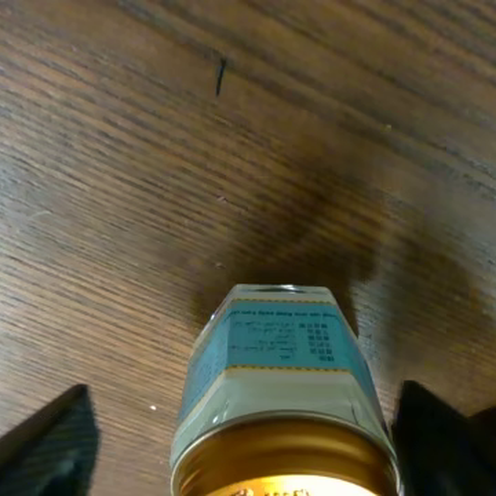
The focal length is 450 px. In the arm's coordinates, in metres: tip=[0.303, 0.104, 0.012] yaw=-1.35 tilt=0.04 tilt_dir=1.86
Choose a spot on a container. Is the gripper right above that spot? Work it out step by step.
Container: at (280, 434)
Spot straight below the gripper: (250, 337)
Error right in the picture ~ 0.007 m
Error up in the picture ~ 0.017 m (as if seen from straight overhead; perspective puts the point's pixel below the landing spot)
Picture right, in the arm's axes = (cos(yaw), sin(yaw)) = (cos(-1.35), sin(-1.35)) = (0.219, -0.976)
Picture up, in the arm's axes = (-sin(yaw), cos(yaw)) = (0.976, 0.219)
Move = error right * picture right + error up * picture up = 0.007 * (0.219, -0.976) + 0.017 * (0.976, 0.219) = (0.018, -0.003) m
Goal = tip + move = (0.303, 0.104) + (0.018, -0.003) = (0.321, 0.101) m
Distance to move = sqrt(0.018**2 + (-0.003)**2) = 0.018 m
Lined up (within 0.02 m)? 0.018 < 0.02, so yes
